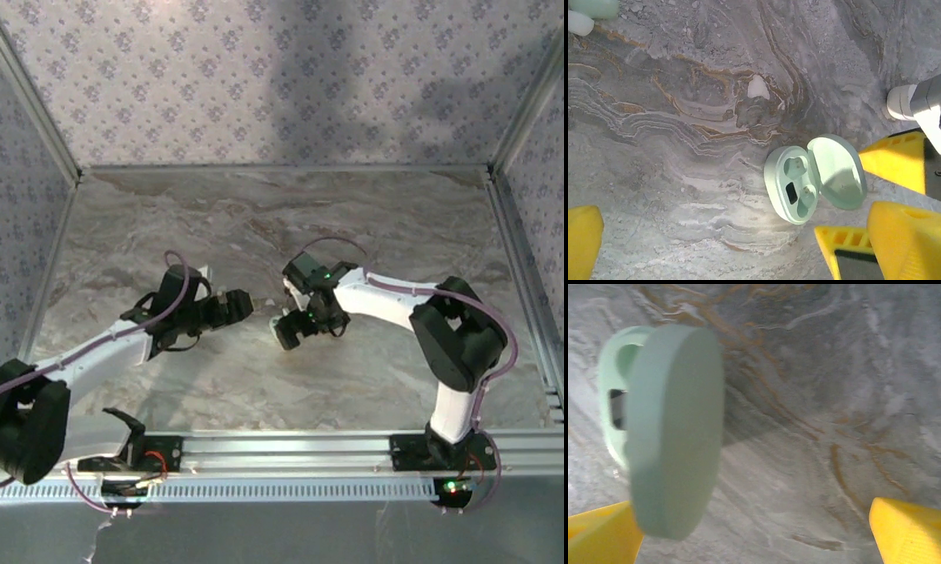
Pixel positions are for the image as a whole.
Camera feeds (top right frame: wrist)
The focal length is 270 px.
the white earbud located at x=579, y=23 less than 300 millimeters from the end effector fingertips
A: No B: Yes
B
the green charging case located at x=814, y=179 less than 80 millimeters from the end effector fingertips
A: No B: Yes
A
